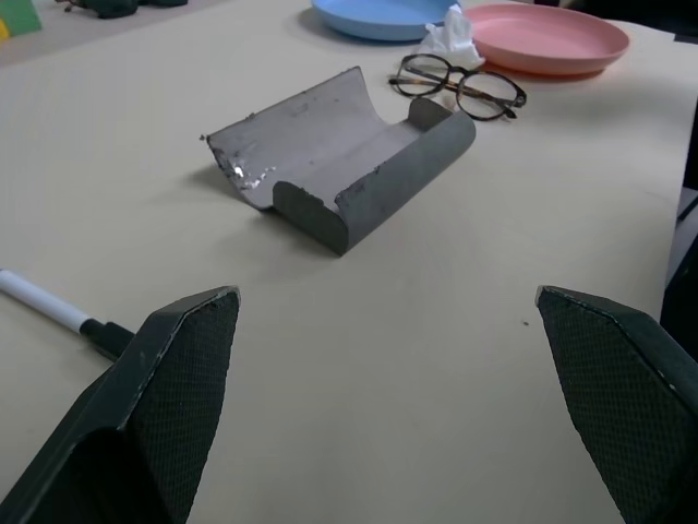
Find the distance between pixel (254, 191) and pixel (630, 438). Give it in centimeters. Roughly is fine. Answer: 24 centimeters
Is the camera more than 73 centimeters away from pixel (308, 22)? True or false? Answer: false
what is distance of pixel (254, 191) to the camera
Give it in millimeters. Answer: 266 millimeters
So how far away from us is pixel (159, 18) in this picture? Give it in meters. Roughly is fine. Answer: 0.54 meters
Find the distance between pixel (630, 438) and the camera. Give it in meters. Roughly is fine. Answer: 0.07 meters
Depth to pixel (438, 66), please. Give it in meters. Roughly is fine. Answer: 0.44 meters
